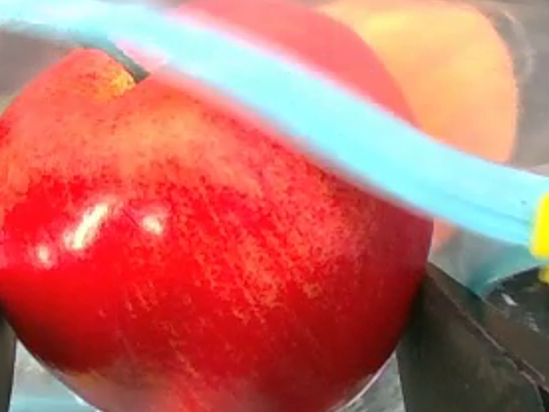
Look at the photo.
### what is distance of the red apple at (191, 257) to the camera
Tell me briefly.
10.7 centimetres, roughly.

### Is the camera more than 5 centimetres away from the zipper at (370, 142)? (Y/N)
Y

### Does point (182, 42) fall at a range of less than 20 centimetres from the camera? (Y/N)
Y

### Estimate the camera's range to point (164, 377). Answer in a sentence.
It's about 11.3 centimetres away.

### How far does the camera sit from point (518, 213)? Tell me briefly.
About 10.8 centimetres from the camera.

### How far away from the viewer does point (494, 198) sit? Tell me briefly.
Depth: 10.8 centimetres.

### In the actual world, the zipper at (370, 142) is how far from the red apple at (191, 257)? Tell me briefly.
Somewhere around 3.0 centimetres.

